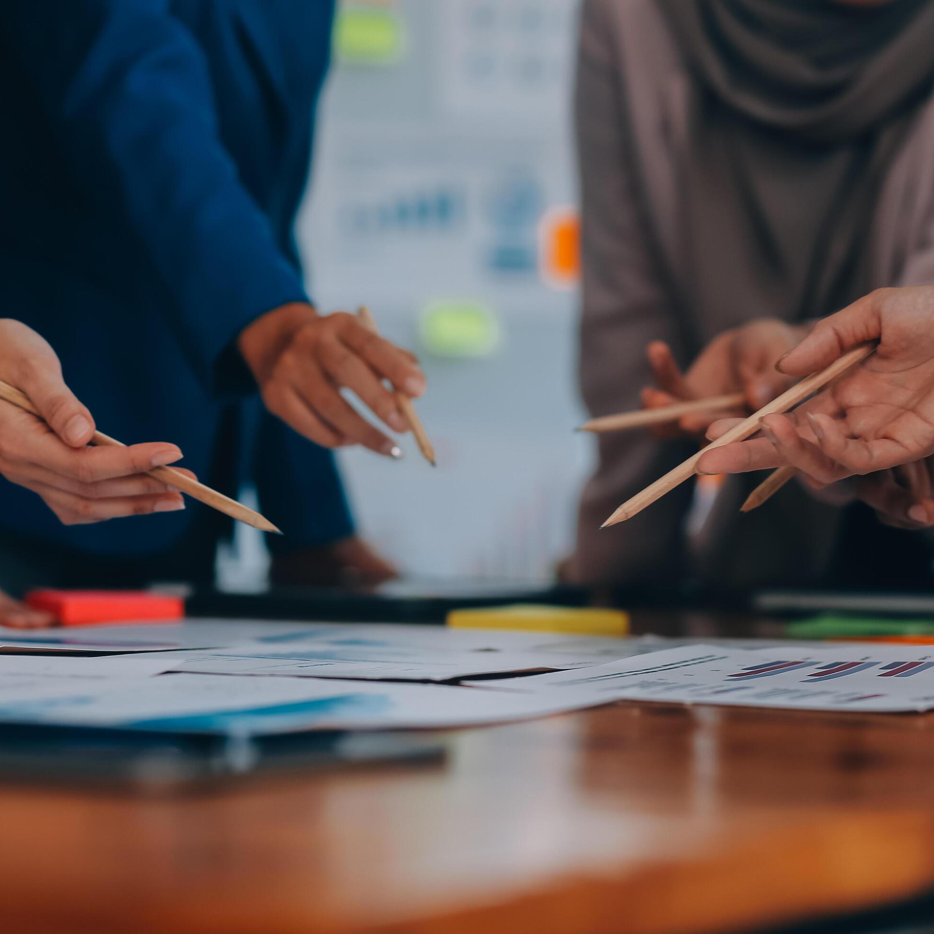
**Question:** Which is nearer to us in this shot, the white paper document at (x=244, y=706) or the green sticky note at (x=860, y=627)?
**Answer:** The white paper document, I think.

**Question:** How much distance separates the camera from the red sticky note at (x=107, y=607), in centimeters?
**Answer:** 98.3 centimeters.

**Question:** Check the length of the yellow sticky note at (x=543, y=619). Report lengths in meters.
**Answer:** 0.096 meters or so.

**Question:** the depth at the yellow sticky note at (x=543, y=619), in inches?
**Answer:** 37.9 inches, roughly.

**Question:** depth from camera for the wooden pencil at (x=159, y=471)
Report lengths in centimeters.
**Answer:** 86.8 centimeters or so.

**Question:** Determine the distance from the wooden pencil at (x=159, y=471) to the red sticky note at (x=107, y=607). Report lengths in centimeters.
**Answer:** Looks like 14.5 centimeters.

